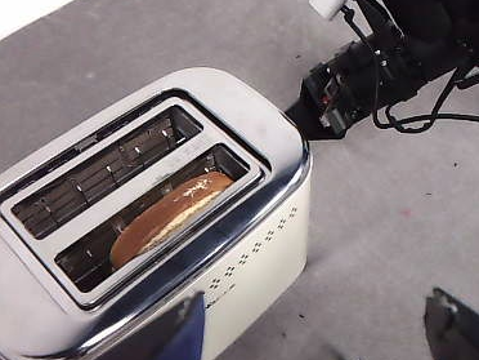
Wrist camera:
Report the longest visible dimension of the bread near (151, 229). Around 9.7 centimetres
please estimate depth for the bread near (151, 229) Around 39.5 centimetres
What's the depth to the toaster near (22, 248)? Around 38.2 centimetres
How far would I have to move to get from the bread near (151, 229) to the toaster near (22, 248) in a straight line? Around 8.1 centimetres
